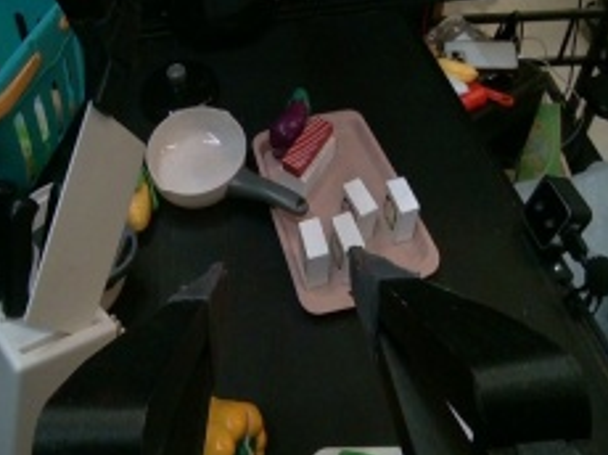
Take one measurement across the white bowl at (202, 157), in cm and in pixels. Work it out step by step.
Real span ≈ 12.3 cm
Edges: (195, 107), (195, 207)
Apparent span = 207 − 107 = 100 px
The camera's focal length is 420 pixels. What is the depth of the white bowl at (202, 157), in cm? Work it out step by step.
Distance = focal length × real span ÷ apparent span = 420 × 12.3 ÷ 100 = 51.7 cm
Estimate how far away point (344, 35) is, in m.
0.687
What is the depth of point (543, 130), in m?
1.206
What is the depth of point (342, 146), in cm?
53.2
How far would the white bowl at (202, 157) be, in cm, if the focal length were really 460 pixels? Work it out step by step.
Distance = focal length × real span ÷ apparent span = 460 × 12.3 ÷ 100 = 56.6 cm
